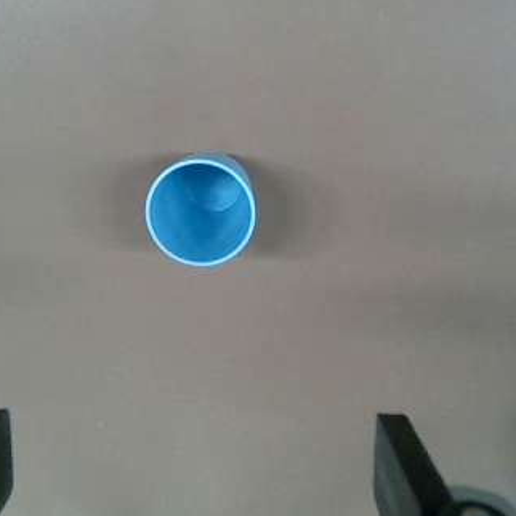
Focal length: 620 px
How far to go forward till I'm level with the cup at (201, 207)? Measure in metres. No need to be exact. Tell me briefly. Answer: Roughly 0.38m ahead of the tips.
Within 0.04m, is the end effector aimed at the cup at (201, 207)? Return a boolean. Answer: True
